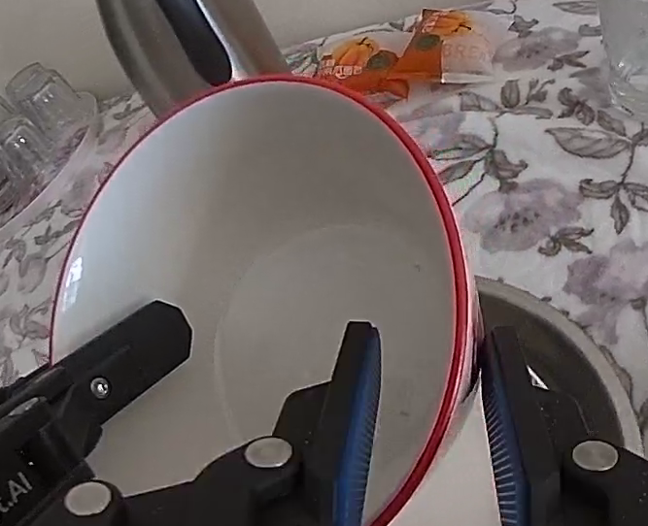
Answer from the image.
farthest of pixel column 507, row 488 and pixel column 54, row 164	Pixel column 54, row 164
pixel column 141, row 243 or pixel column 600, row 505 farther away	Pixel column 141, row 243
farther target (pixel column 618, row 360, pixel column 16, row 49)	Pixel column 16, row 49
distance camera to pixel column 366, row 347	11.0 cm
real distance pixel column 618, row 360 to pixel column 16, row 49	85.4 cm
